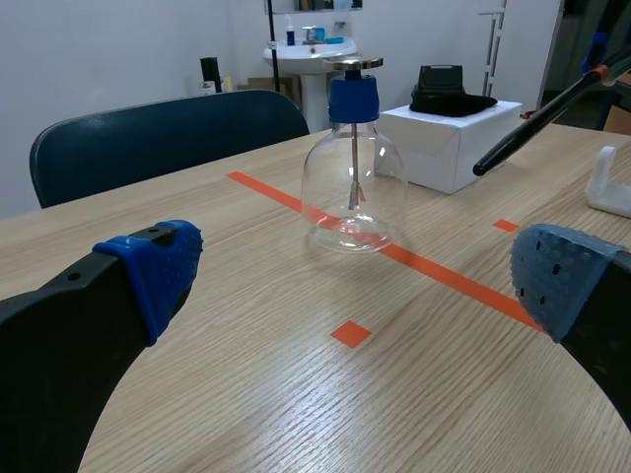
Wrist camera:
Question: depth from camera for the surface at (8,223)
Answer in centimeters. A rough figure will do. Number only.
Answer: 41

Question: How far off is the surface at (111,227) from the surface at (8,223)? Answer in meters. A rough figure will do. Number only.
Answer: 0.12

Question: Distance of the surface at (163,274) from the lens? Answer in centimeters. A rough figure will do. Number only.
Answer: 9

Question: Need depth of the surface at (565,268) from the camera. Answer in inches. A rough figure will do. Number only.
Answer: 3

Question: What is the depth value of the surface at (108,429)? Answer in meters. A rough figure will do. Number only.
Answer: 0.20

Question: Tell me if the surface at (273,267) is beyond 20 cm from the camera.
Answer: yes

